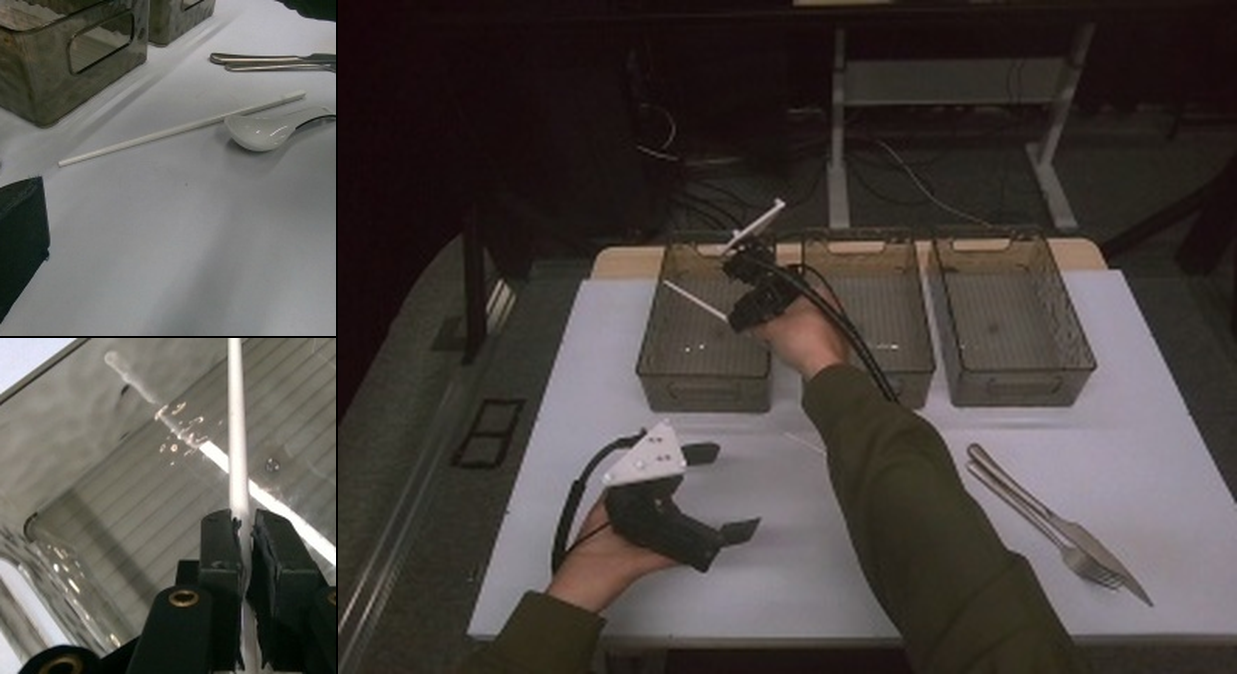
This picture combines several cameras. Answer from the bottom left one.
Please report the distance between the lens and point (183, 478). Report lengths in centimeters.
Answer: approx. 21.0 cm
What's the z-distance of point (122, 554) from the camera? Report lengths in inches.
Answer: approx. 8.0 in
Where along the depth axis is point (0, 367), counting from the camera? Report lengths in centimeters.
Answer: approx. 26.9 cm
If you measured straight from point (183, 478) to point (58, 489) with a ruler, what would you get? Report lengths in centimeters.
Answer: approx. 7.3 cm
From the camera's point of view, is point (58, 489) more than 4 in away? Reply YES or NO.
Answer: YES
